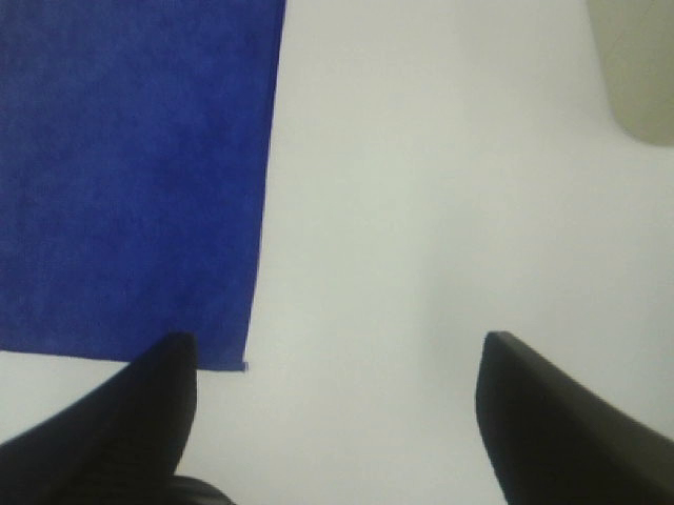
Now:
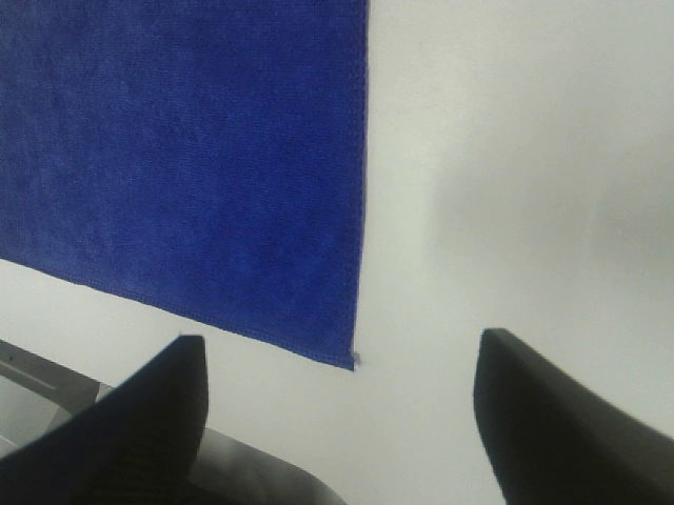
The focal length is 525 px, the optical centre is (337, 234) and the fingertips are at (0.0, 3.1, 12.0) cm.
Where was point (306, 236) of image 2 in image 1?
[216, 283]
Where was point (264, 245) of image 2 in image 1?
[184, 293]
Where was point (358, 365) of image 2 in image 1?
[248, 370]
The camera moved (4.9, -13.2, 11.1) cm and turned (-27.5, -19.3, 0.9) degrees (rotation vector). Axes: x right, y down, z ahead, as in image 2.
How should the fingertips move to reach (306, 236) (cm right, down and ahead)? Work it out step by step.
In image 1: (216, 283)
Lens distortion: small
Corrected for the turn = (216, 283) rotated by (27.5, 19.3, -0.9) degrees = (395, 20)
Shift in y = 20 − 236 = -216 px
Pixels from centre = 20 − 234 = -214 px
Depth = (focal length × move down − pixels from centre × move ahead) / shift = (525 × (-13.2) − (-214) × 11.1) / (-216) = (-6930 − (-2375.4)) / (-216) = -4554.6 / (-216) = 21.1 cm
Right of the camera = (x − centre x) × depth / focal length = (306 − 337) × 21.1 / 525 = -1.2 cm
Down from the camera = (y − centre y) × depth / focal length = (236 − 234) × 21.1 / 525 = 0.1 cm
From the fingertips = (right, down, depth) − fingertips = (-1.2, 0.1, 21.1) − (0.0, 3.1, 12.0) = (-1.2, -3.0, 9.1) cm
Between the fingers? no
